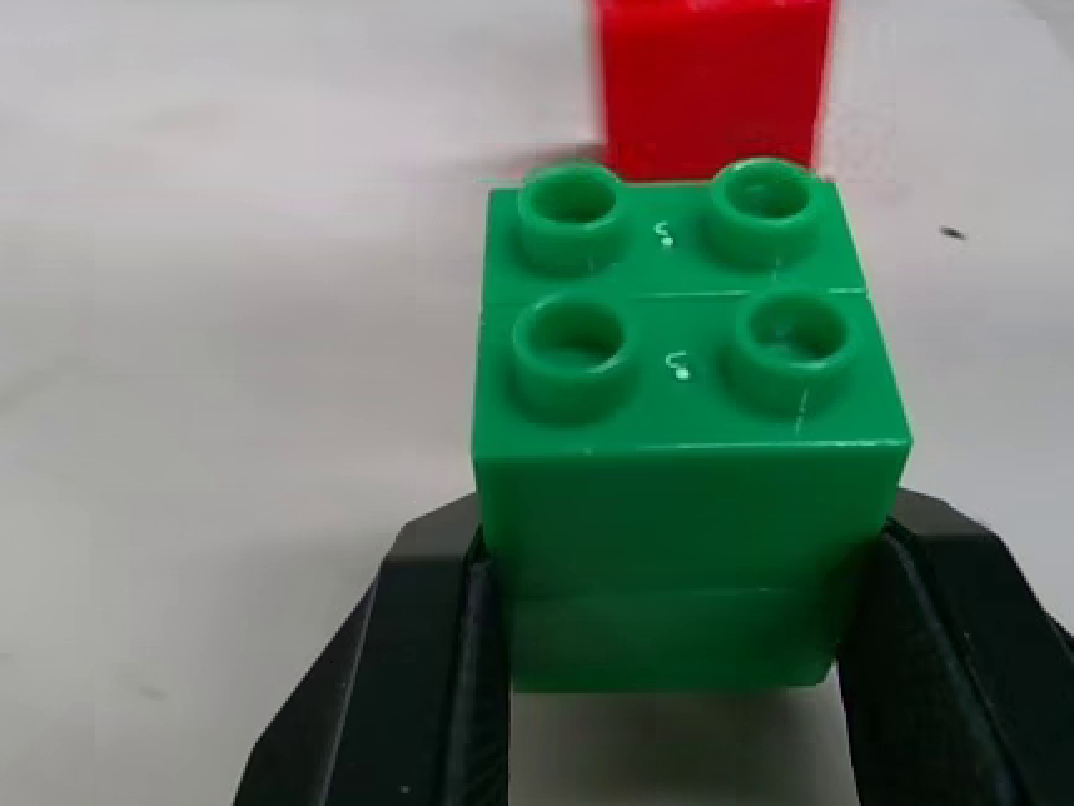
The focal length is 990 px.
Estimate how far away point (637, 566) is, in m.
0.083
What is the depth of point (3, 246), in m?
0.174
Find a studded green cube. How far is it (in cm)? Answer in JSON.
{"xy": [689, 444], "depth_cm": 7.4}
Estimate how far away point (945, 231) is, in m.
0.163
